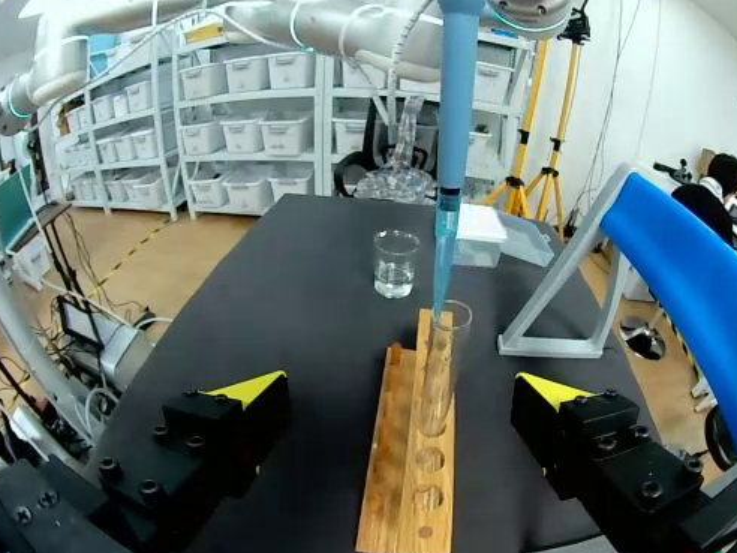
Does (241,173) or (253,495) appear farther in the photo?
(241,173)

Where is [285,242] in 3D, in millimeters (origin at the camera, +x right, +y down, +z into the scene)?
(-161, -65, 593)

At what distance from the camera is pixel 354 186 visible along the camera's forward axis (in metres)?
1.55

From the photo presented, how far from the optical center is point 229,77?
159.6 centimetres

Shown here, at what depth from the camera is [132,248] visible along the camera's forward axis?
195.4cm

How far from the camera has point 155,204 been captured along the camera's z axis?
2.23m

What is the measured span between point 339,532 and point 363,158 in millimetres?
1572

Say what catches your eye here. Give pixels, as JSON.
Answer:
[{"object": "test tube", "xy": [445, 358]}]

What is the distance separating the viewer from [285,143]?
1.78 meters

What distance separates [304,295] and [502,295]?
1.022ft

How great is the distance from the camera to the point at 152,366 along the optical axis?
0.34 m

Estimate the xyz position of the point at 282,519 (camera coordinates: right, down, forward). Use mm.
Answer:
(-86, 222, 219)

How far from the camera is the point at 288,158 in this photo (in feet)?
6.11

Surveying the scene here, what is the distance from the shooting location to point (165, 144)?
6.594 ft

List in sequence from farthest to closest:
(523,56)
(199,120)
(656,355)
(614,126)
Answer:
(199,120) → (614,126) → (523,56) → (656,355)

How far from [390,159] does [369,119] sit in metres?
0.24

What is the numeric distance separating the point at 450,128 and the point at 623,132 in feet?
9.08

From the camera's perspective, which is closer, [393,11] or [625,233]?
[625,233]
